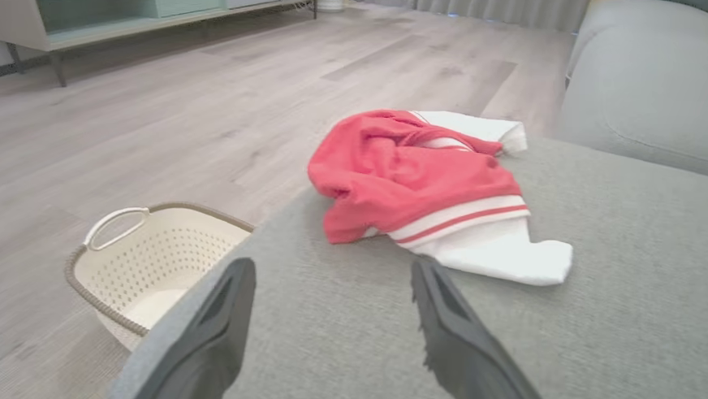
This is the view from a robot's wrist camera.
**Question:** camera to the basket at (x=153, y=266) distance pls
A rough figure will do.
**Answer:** 2 feet.

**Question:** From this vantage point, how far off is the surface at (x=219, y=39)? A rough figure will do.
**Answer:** 8 feet.

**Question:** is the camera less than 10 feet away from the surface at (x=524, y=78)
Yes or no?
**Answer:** Yes.

